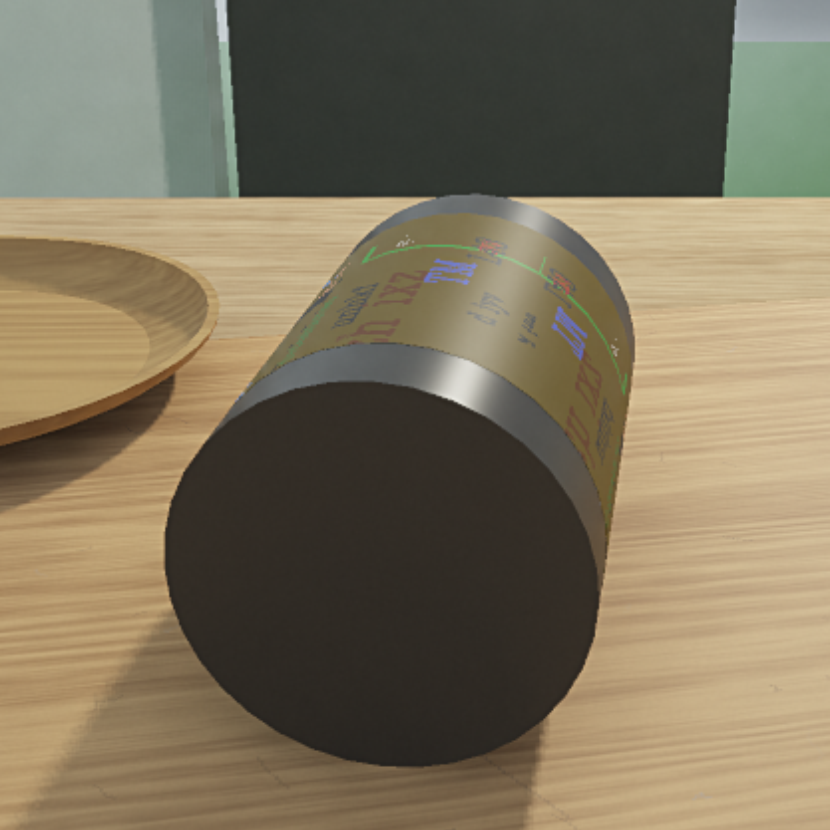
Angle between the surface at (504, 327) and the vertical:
65 deg
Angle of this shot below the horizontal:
25 deg
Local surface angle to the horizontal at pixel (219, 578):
90 deg
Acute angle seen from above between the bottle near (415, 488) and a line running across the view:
79 deg
